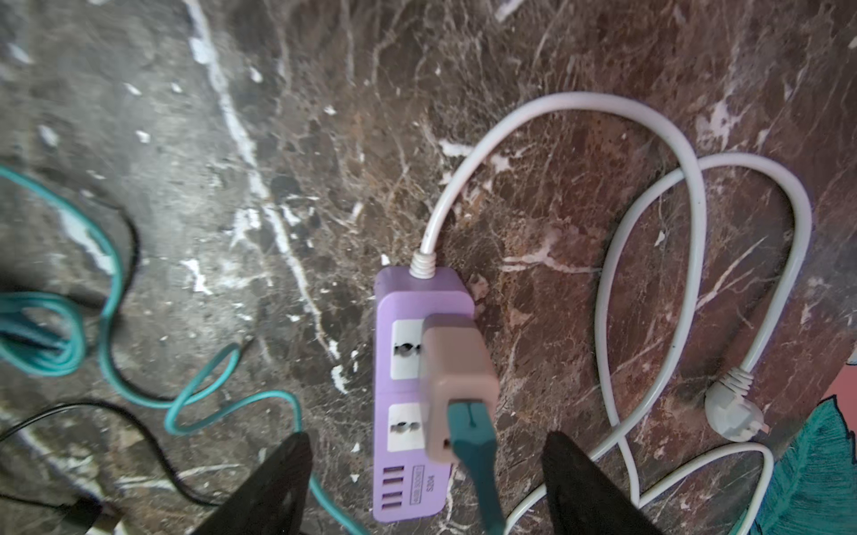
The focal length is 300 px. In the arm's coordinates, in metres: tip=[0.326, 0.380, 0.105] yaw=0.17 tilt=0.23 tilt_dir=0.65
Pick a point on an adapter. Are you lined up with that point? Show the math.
Adapter: at (456, 371)
Where the gripper would land: (402, 339)
Offset right in the image ~ 0.015 m
Offset up in the image ~ 0.011 m (measured parallel to the ground, though from here the point appears below the landing spot)
Image right, in the arm's axes = (cos(yaw), sin(yaw)) = (cos(0.17), sin(0.17)) = (0.986, 0.169)
Image up, in the arm's axes = (-sin(yaw), cos(yaw)) = (-0.169, 0.986)
Move = offset right * image right + offset up * image up = 0.015 * (0.986, 0.169) + 0.011 * (-0.169, 0.986) = (0.013, 0.013) m
Target = tip + move = (0.326, 0.380) + (0.013, 0.013) = (0.339, 0.393) m
Distance to move = sqrt(0.013**2 + 0.013**2) = 0.018 m
Lined up (within 0.02 m)? 0.018 < 0.02, so yes
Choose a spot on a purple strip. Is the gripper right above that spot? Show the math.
Purple strip: at (417, 300)
Where the gripper would land: (402, 339)
Offset right in the image ~ 0.008 m
Offset up in the image ~ 0.019 m
Image right, in the arm's axes = (cos(yaw), sin(yaw)) = (cos(0.17), sin(0.17)) = (0.986, 0.169)
Image up, in the arm's axes = (-sin(yaw), cos(yaw)) = (-0.169, 0.986)
Move = offset right * image right + offset up * image up = 0.008 * (0.986, 0.169) + 0.019 * (-0.169, 0.986) = (0.005, 0.020) m
Target = tip + move = (0.326, 0.380) + (0.005, 0.020) = (0.331, 0.400) m
Distance to move = sqrt(0.005**2 + 0.020**2) = 0.021 m
Lined up (within 0.02 m)? 0.021 >= 0.02, so no
